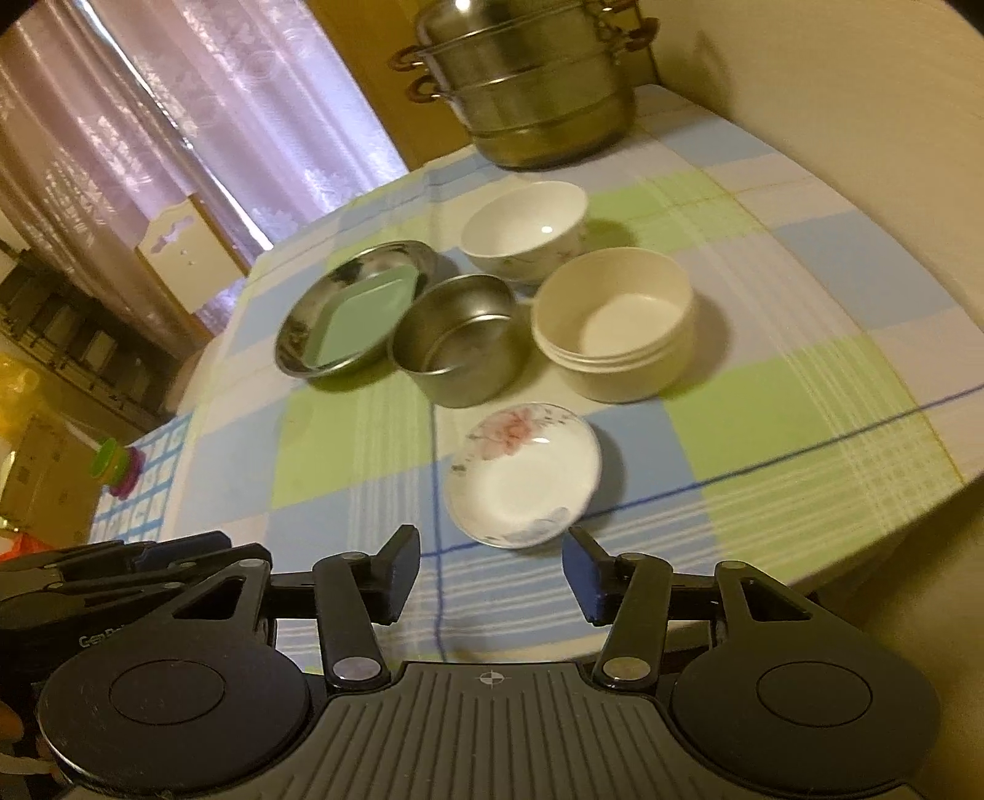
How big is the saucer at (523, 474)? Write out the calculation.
Real size ~ 10.3 cm
Edges: (484, 544), (561, 407)
Size in pixels = sqrt((561 - 484)**2 + (544 - 407)**2) = 157 px
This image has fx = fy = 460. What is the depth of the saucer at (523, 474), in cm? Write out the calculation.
Depth = focal length * real size / size in pixels = 460 * 10.3 / 157 = 30.2 cm
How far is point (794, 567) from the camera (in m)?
0.206
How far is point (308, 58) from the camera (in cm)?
111.3
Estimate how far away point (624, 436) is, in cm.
29.8
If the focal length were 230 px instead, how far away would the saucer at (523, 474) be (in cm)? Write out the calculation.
Depth = focal length * real size / size in pixels = 230 * 10.3 / 157 = 15.1 cm
